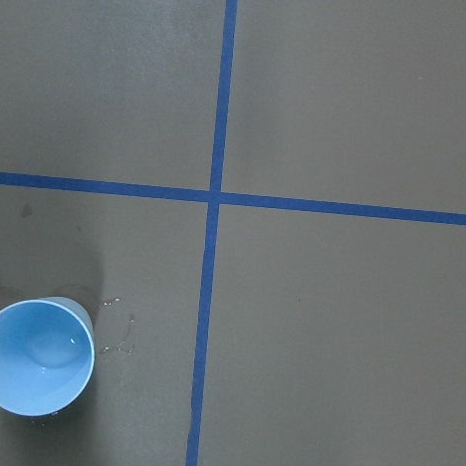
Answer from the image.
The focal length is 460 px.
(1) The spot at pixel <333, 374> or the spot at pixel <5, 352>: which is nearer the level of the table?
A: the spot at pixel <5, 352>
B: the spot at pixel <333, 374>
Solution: B
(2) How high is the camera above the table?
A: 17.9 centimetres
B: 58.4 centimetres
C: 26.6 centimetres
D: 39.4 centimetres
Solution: D
